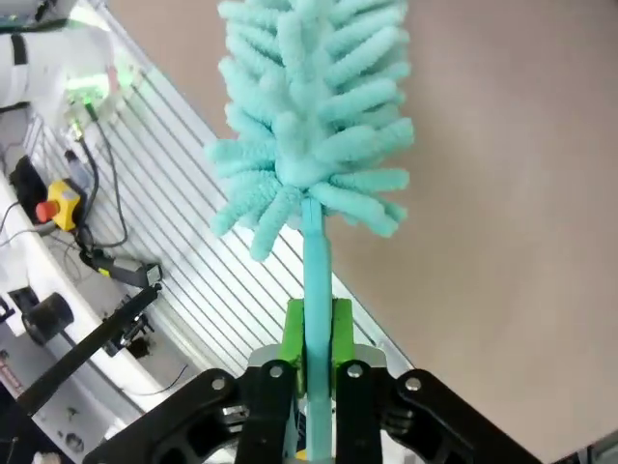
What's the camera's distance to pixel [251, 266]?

~559 mm

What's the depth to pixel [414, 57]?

~255 mm

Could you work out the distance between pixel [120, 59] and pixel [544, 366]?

~753 mm

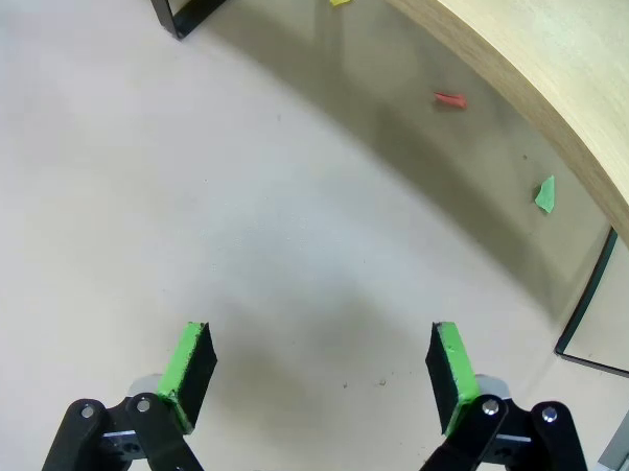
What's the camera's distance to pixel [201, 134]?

~241 mm

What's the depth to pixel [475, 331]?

~258 mm

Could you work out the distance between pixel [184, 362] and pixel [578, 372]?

~335 mm

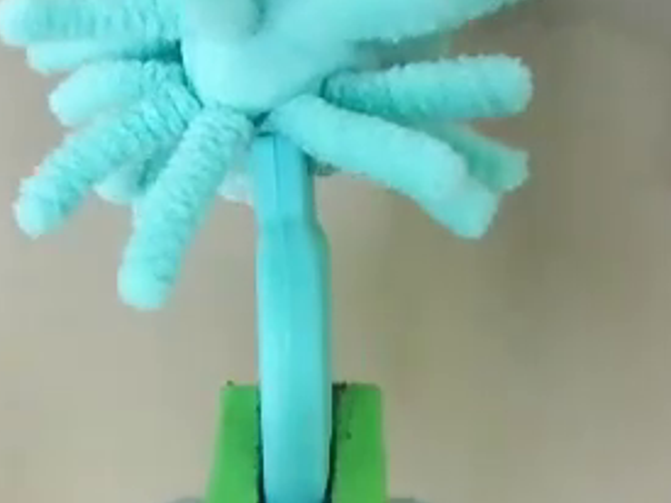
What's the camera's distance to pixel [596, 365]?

~252 mm

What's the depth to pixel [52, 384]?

~302 mm

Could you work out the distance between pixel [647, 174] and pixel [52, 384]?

~211 mm

